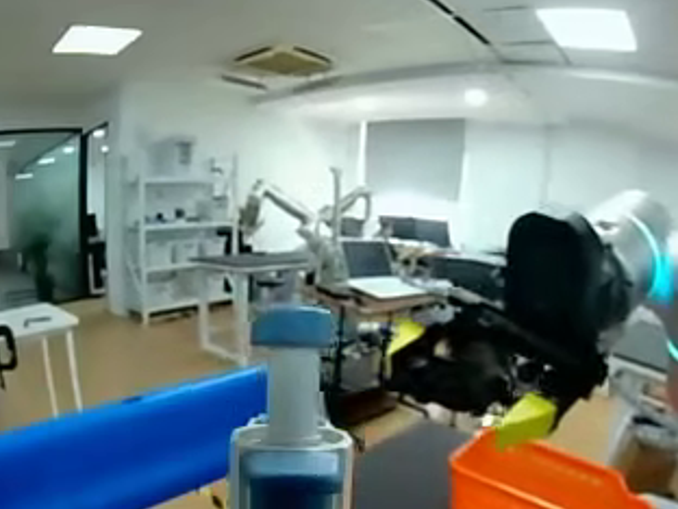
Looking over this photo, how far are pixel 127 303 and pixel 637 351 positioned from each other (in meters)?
4.57

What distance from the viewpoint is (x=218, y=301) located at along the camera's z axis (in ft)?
16.62

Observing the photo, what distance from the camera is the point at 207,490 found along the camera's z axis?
167.2 cm

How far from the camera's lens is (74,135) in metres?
5.09

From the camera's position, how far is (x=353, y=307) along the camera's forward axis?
2.05 meters

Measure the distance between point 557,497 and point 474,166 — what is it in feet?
17.72

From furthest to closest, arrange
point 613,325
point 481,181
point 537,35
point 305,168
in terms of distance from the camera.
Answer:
point 305,168, point 481,181, point 537,35, point 613,325

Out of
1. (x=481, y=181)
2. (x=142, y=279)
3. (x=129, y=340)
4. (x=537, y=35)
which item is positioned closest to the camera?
(x=537, y=35)

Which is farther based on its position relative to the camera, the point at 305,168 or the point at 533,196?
the point at 305,168

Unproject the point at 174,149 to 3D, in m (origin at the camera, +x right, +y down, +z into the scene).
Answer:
(-1.662, -1.183, 4.594)

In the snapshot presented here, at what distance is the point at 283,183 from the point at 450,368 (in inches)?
226.15

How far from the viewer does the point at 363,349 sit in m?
2.80

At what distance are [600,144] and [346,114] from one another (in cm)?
325.9

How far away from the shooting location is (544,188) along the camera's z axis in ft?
16.34

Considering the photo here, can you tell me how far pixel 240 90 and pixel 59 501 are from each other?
223.36 inches

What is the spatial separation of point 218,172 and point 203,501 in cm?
408.2

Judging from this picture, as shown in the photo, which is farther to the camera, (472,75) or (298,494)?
(472,75)

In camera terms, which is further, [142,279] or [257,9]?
[142,279]

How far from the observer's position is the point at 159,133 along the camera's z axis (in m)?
4.59

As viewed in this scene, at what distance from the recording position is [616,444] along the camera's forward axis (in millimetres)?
1852

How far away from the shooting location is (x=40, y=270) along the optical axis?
15.799 feet

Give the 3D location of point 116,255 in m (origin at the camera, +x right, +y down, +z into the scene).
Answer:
(-2.348, -0.082, 4.550)

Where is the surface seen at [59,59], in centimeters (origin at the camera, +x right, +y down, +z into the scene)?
(-232.2, -192.2, 332.8)
